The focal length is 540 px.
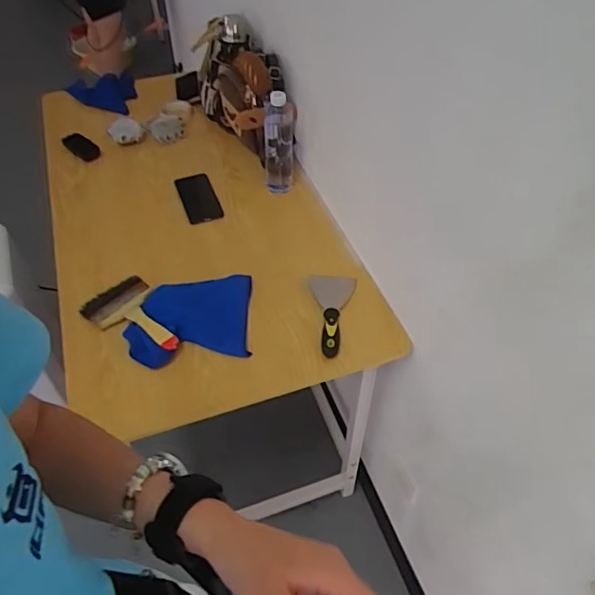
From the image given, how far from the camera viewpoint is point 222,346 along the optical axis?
37.28 inches

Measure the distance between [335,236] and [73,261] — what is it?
0.547 m

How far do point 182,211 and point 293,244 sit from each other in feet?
0.896

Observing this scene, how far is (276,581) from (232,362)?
0.606m

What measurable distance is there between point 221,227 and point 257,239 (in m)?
0.088

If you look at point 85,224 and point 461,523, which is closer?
point 461,523

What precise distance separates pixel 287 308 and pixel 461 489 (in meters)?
0.444

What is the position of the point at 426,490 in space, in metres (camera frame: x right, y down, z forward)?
(0.265, 0.396, 1.097)

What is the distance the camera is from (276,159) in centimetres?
119.8

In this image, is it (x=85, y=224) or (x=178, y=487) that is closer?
(x=178, y=487)

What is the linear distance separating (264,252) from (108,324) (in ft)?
1.125

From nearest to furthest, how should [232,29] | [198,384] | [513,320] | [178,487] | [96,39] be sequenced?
[178,487] → [513,320] → [198,384] → [232,29] → [96,39]

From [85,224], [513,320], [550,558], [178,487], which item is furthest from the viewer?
[85,224]

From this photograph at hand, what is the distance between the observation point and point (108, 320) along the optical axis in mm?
986

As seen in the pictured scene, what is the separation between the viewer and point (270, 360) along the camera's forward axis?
933 mm

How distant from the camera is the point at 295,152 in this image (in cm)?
130.8

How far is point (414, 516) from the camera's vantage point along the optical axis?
1.175m

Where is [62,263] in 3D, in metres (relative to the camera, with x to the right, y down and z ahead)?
(-0.483, -0.069, 1.100)

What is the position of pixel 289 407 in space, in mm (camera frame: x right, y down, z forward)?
(-22, 290, 1420)

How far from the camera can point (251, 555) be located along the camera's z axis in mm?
351

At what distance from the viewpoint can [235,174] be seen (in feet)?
4.328

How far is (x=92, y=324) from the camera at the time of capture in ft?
3.238

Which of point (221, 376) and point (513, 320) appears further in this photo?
point (221, 376)
